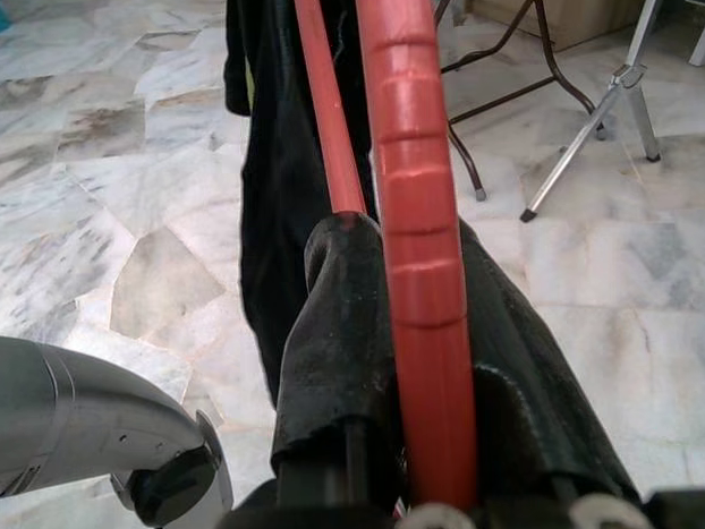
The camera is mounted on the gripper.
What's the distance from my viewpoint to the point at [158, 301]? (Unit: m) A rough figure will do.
Maybe 1.10 meters.
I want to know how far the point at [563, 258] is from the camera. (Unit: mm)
Approximately 1086 millimeters.
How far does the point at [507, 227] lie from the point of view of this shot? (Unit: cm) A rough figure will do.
Maybe 118 centimeters.
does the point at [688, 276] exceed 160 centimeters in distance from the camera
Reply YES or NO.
NO
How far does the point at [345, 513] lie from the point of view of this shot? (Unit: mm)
About 62 millimeters from the camera.
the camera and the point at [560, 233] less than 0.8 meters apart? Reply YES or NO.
NO
